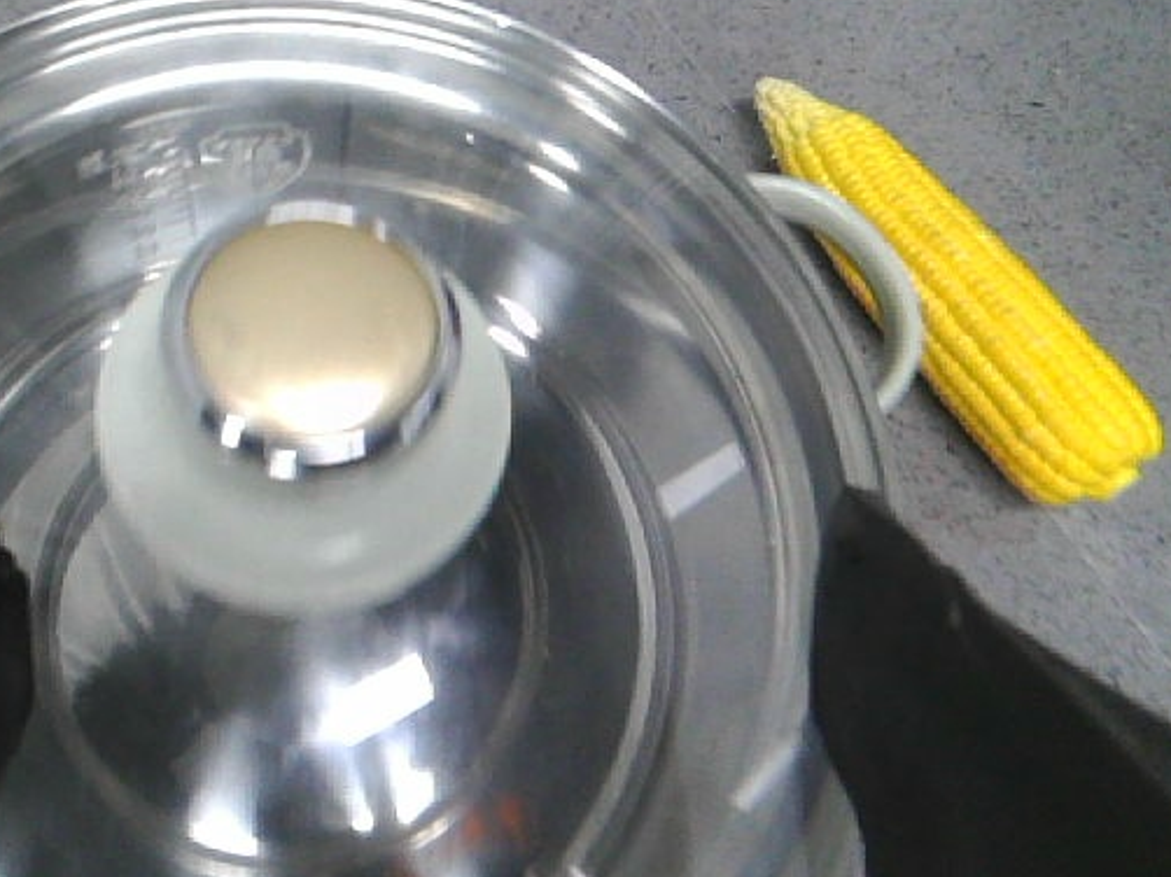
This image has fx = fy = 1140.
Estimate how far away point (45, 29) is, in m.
0.25
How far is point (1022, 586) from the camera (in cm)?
37.7
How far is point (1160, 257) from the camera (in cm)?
44.5
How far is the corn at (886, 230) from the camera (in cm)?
38.5
